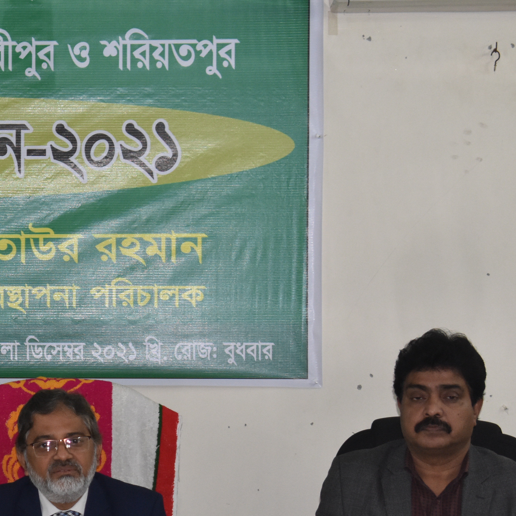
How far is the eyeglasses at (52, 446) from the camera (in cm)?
554.0
